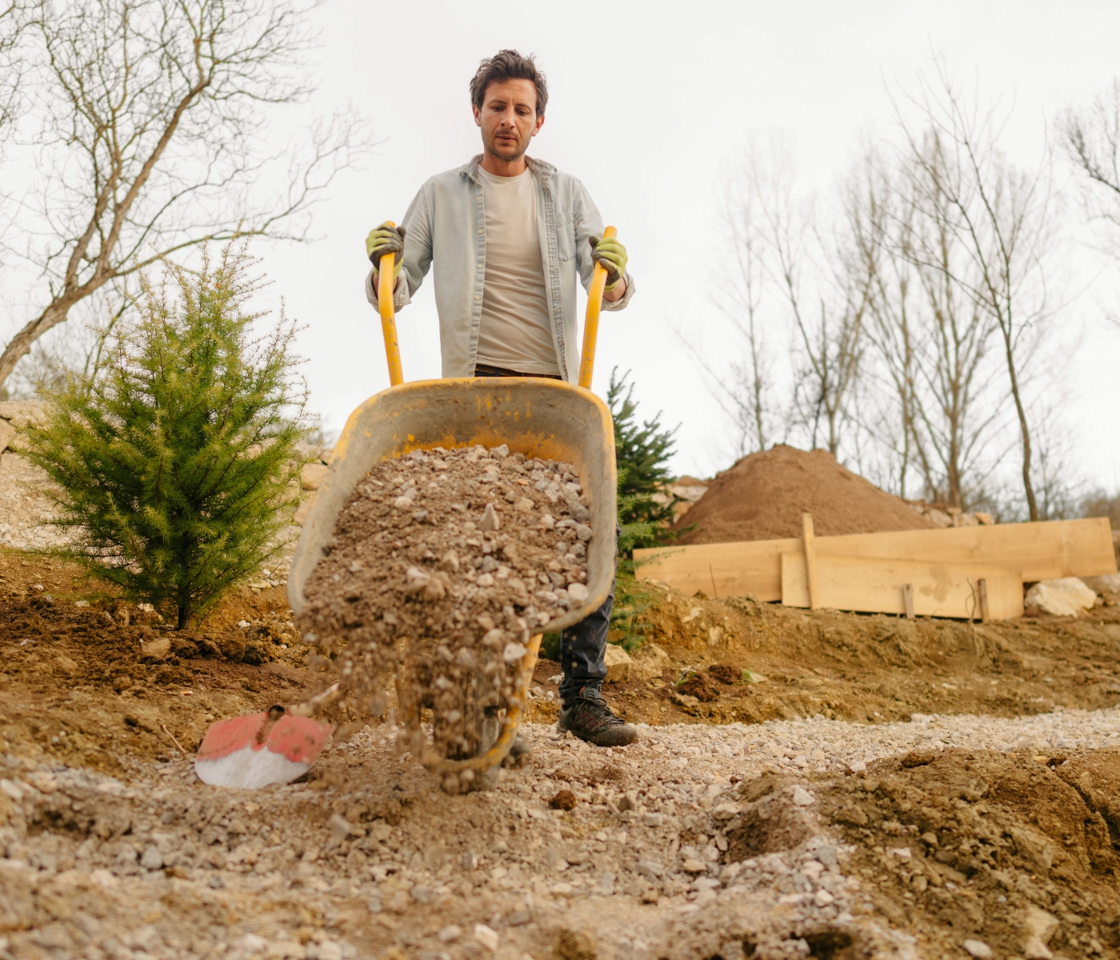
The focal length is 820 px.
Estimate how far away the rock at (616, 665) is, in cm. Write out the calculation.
Endpoints: (617, 645), (617, 682)
Physical size ≈ 20.5 cm
Size in the image = 682 - 645 = 37 px
Depth = focal length × physical size / size in the image = 820 × 20.5 / 37 = 454.3 cm
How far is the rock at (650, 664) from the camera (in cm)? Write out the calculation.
Endpoints: (652, 643), (652, 678)
Physical size ≈ 21.3 cm
Size in the image = 678 - 643 = 35 px
Depth = focal length × physical size / size in the image = 820 × 21.3 / 35 = 499.0 cm
